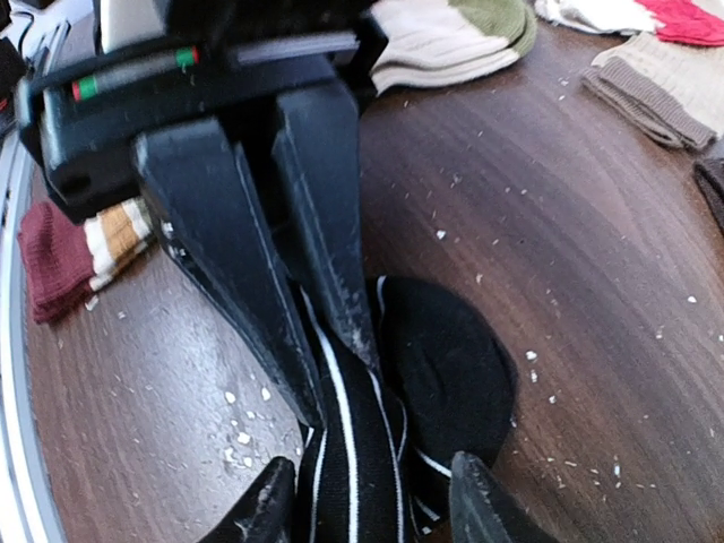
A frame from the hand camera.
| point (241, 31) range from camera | 7.3 cm |
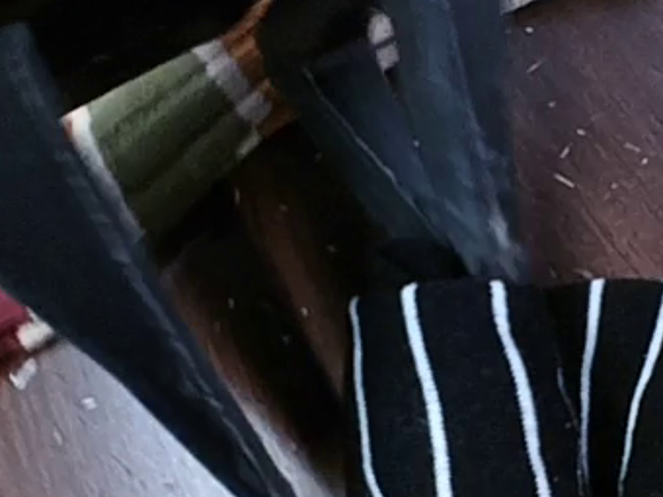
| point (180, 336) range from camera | 7.4 cm |
